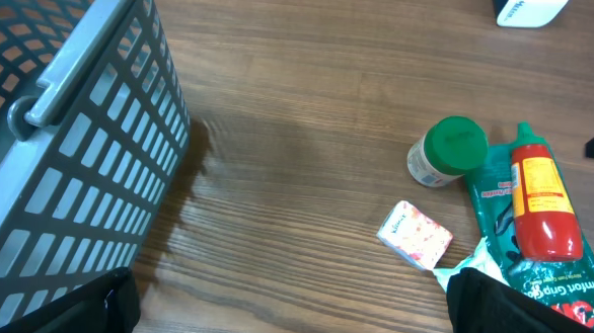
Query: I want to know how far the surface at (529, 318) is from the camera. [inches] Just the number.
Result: 2.6
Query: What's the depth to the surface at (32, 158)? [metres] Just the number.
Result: 0.153
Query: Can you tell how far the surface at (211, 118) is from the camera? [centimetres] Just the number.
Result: 46.2
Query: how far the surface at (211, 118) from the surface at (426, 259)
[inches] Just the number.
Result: 13.1
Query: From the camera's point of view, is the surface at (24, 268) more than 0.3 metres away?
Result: no
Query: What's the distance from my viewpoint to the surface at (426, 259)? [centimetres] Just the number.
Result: 38.6
